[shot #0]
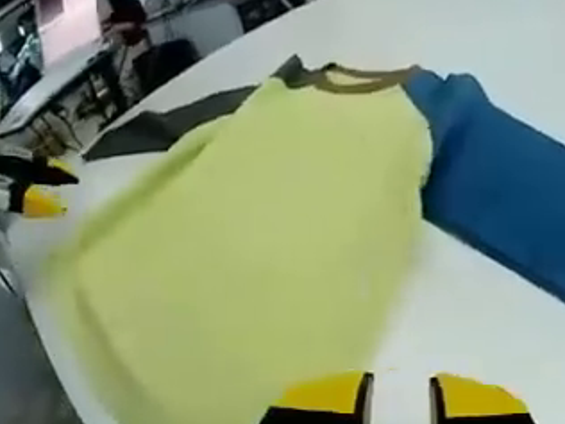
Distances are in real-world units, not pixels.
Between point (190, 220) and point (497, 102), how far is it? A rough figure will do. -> Taking depth into account, point (497, 102) and point (190, 220) are 31 cm apart.
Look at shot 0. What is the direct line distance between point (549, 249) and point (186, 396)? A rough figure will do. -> Point (186, 396) lies at a distance from point (549, 249) of about 24 cm.
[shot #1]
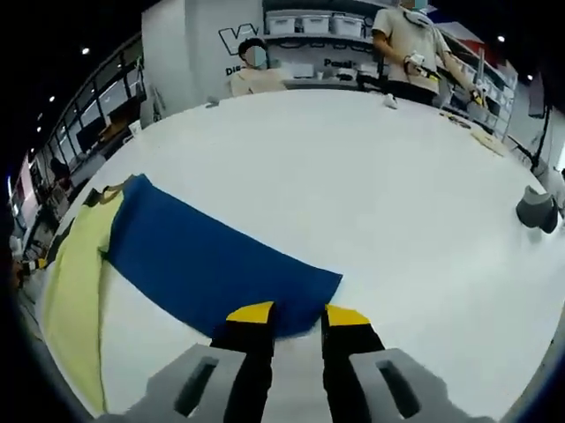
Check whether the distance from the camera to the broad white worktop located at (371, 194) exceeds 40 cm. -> No
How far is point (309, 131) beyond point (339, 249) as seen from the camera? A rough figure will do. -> Taking point (339, 249) as the reference, point (309, 131) is farther away by 19 cm.
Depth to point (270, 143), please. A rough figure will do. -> The image puts point (270, 143) at a depth of 32 cm.
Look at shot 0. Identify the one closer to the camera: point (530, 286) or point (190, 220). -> From the camera's viewpoint, the closer of point (530, 286) and point (190, 220) is point (530, 286).
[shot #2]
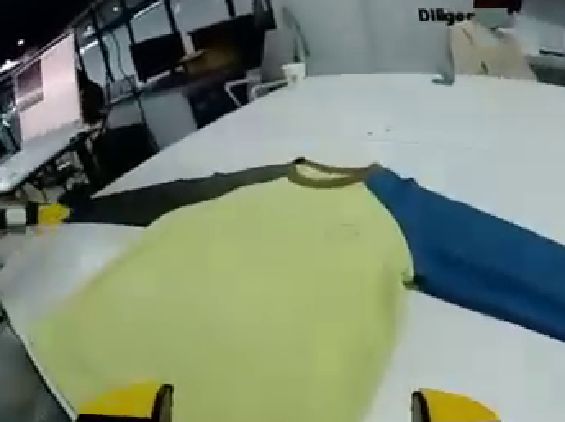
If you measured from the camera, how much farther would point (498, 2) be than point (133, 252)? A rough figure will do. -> Depth-wise, point (498, 2) exceeds point (133, 252) by 68 cm.
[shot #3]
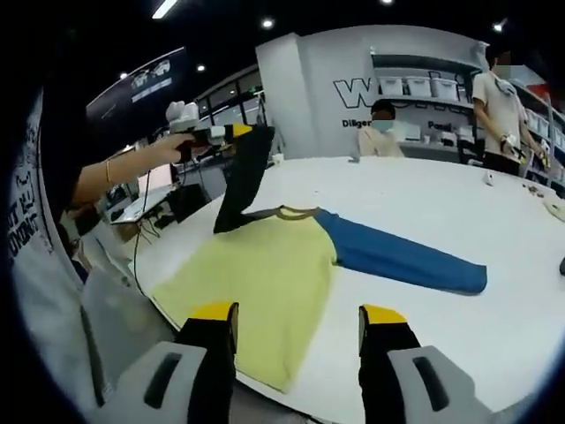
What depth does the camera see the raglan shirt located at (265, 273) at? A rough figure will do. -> The image puts the raglan shirt located at (265, 273) at a depth of 35 cm.
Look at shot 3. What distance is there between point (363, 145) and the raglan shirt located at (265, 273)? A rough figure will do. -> The straight-line distance between point (363, 145) and the raglan shirt located at (265, 273) is 141 cm.
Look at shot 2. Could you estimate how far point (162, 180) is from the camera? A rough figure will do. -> Point (162, 180) appears at a camera distance of 63 cm.
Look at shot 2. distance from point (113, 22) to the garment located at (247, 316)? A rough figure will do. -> In the real scene, point (113, 22) and the garment located at (247, 316) are separated by 565 cm, point to point.
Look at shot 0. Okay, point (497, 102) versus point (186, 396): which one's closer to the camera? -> Out of point (497, 102) and point (186, 396), closest to the camera is point (186, 396).
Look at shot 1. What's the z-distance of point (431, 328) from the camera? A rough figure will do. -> Judging by eye, point (431, 328) is 10 cm from the camera.
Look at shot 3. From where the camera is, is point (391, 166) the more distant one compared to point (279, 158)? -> No
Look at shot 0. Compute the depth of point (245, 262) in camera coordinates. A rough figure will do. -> The image puts point (245, 262) at a depth of 27 cm.
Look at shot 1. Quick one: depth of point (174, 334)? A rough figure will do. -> Point (174, 334) has a depth from the camera of 11 cm.
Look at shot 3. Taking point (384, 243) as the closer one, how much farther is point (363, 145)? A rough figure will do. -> Compared with point (384, 243), point (363, 145) is farther from the lens by 102 cm.
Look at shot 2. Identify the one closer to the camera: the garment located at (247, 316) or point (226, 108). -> Comparing how far the garment located at (247, 316) and point (226, 108) are from the camera, the nearer is the garment located at (247, 316).
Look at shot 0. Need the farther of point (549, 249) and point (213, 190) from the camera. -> Of the pair point (549, 249) and point (213, 190), the one farther out is point (213, 190).
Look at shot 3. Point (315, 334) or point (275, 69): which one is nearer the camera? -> For point (315, 334) versus point (275, 69), closer to the camera is point (315, 334).
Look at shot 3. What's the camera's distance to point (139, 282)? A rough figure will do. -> The scene depth at point (139, 282) is 38 cm.
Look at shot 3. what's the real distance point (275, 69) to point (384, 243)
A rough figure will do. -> In the real scene, point (275, 69) and point (384, 243) are separated by 298 cm, point to point.
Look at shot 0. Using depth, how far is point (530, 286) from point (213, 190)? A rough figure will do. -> The straight-line distance between point (530, 286) and point (213, 190) is 27 cm.
